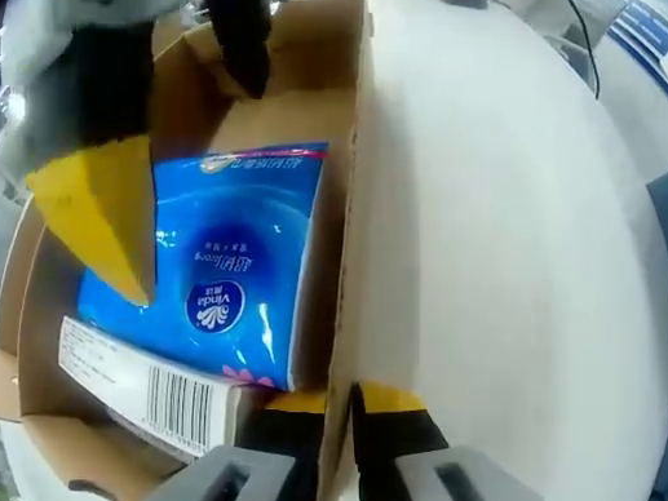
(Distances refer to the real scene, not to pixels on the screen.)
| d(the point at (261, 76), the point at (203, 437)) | 6.5 in |
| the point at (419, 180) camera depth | 6.3 in |
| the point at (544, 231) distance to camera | 5.3 in |
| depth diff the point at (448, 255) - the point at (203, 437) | 3.0 in |
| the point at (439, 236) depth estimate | 5.7 in |
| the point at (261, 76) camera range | 4.9 in |
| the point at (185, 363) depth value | 3.1 in |
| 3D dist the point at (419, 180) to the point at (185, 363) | 6.2 in |
